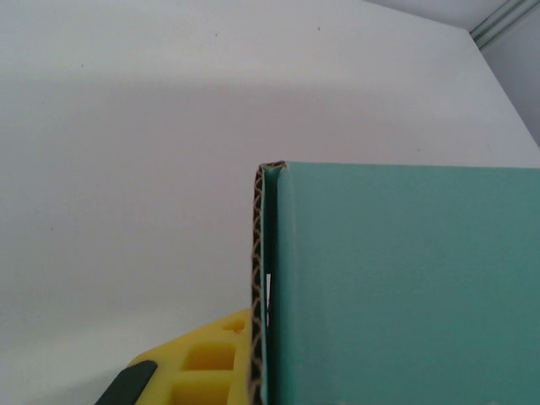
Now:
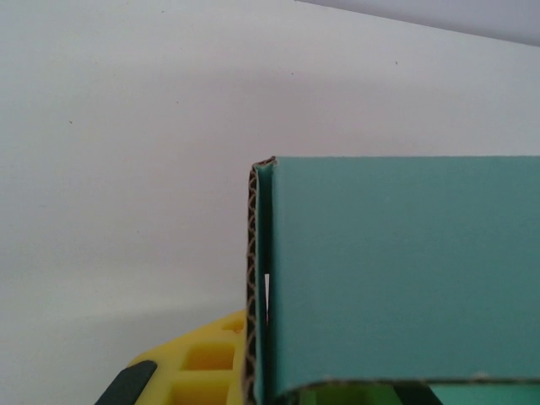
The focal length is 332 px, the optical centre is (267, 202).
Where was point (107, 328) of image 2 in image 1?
[25, 367]
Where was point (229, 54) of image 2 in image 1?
[142, 14]
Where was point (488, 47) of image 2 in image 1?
[395, 21]
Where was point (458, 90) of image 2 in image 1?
[378, 60]
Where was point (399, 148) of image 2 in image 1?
[335, 117]
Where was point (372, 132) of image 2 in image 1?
[308, 102]
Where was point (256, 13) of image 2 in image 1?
out of view
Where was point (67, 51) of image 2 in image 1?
out of view
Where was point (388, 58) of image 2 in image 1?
[312, 27]
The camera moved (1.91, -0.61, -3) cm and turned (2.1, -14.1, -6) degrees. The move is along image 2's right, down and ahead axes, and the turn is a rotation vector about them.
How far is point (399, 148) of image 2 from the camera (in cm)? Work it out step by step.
In image 1: (335, 117)
Lens distortion: small
Corrected for the turn = (335, 117) rotated by (-2.1, 14.1, 6) degrees = (434, 136)
Disparity in x = 434 - 399 = 35 px
Pixels from centre = 434 - 267 = 167 px
Depth = (focal length * move right - pixels from centre * move ahead) / disparity = (332 * 1.91 - 167 * (-3)) / 35 = (634.12 - (-501)) / 35 = 1135.12 / 35 = 32.4 cm
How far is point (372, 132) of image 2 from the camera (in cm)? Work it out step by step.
In image 1: (308, 102)
Lens distortion: small
Corrected for the turn = (308, 102) rotated by (-2.1, 14.1, 6) degrees = (405, 118)
Disparity in x = 405 - 372 = 33 px
Pixels from centre = 405 - 267 = 138 px
Depth = (focal length * move right - pixels from centre * move ahead) / disparity = (332 * 1.91 - 138 * (-3)) / 33 = (634.12 - (-414)) / 33 = 1048.12 / 33 = 31.8 cm
